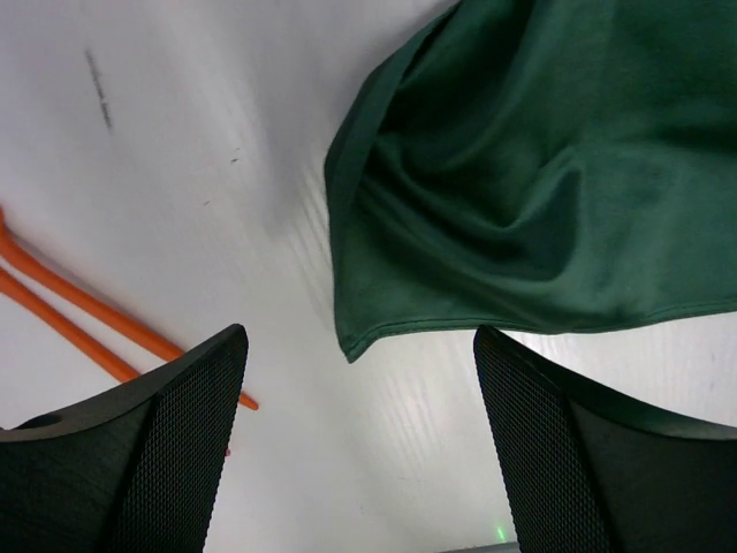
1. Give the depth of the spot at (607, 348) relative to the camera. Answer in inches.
8.0
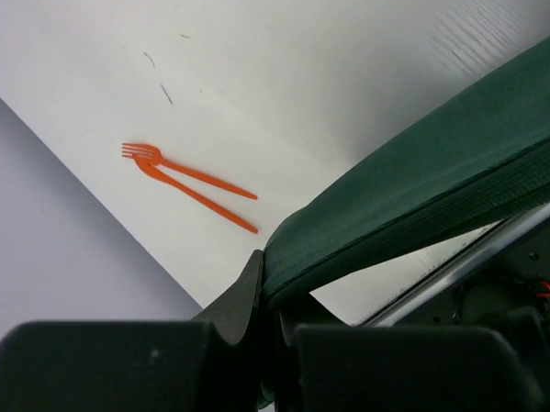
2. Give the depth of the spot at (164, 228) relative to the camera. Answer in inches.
18.2
